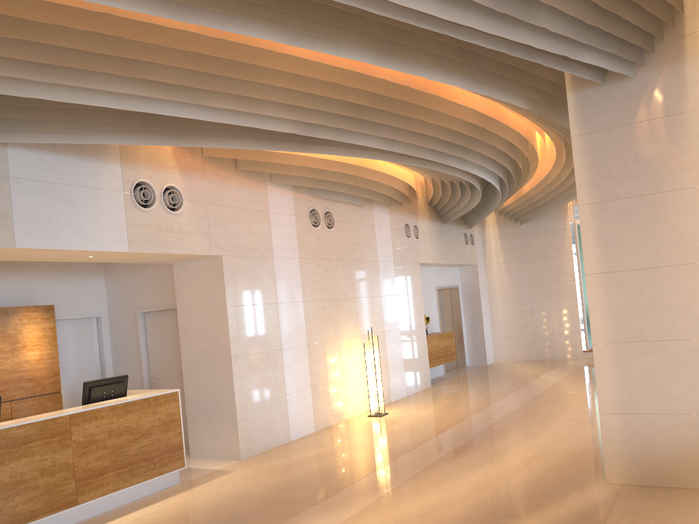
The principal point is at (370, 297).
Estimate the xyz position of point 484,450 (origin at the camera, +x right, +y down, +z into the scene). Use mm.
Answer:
(1318, 1770, 6968)

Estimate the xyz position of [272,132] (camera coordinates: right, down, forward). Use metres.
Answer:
(-1.01, -1.70, 6.25)

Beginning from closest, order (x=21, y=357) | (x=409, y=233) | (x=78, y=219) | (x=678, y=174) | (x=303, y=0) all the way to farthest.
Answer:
(x=303, y=0)
(x=678, y=174)
(x=78, y=219)
(x=21, y=357)
(x=409, y=233)

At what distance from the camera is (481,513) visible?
4962 millimetres

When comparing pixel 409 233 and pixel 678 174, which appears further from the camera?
pixel 409 233

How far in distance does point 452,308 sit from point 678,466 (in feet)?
35.3

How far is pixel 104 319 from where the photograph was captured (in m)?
9.08

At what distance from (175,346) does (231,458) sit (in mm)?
1898

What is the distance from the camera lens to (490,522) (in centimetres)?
475

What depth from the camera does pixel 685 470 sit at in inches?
200

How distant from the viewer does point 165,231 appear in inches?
272

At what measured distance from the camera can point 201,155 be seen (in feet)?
24.6

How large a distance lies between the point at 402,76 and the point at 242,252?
3.27 m

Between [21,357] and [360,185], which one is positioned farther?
[360,185]

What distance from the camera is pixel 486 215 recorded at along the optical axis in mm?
13319

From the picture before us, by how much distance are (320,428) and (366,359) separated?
4.52ft

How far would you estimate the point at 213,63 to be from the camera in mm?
4846

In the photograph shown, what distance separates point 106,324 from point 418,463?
17.4ft

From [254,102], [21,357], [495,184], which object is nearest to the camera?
[254,102]

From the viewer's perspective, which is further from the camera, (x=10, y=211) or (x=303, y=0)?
(x=10, y=211)

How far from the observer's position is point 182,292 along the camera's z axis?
8043 mm

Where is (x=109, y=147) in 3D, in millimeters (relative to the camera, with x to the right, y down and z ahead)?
(-2744, -1570, 6367)

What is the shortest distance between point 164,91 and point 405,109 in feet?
8.43
